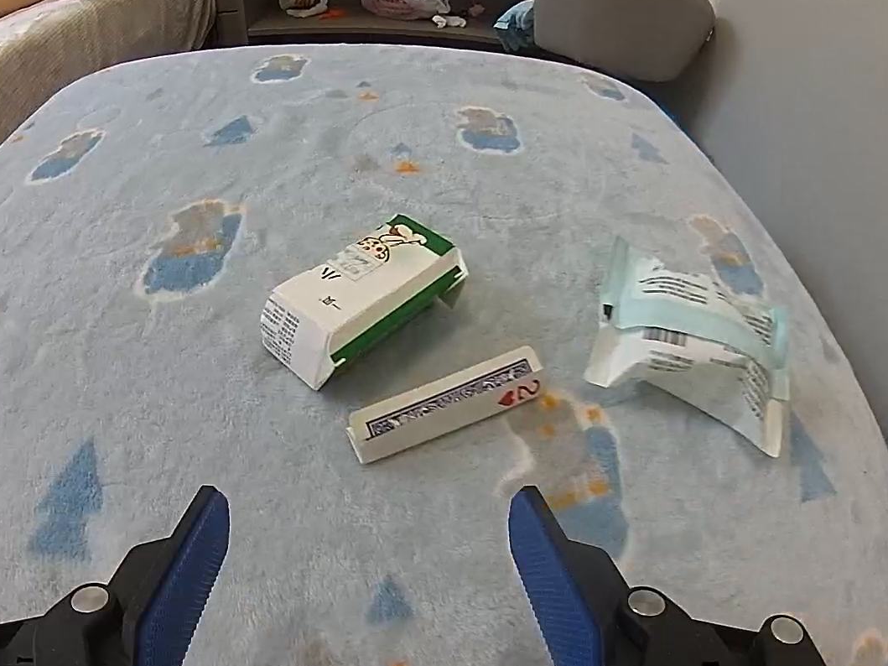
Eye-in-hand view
the green-and-white carton maximum length - 9 cm
the green-and-white carton distance from lens - 20 cm
